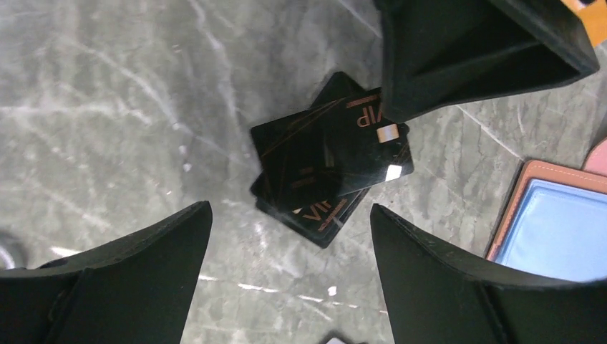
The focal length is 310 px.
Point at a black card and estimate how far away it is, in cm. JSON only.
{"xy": [333, 150], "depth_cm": 17.9}
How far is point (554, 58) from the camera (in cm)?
9.6
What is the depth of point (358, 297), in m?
0.208
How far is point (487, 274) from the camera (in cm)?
6.9
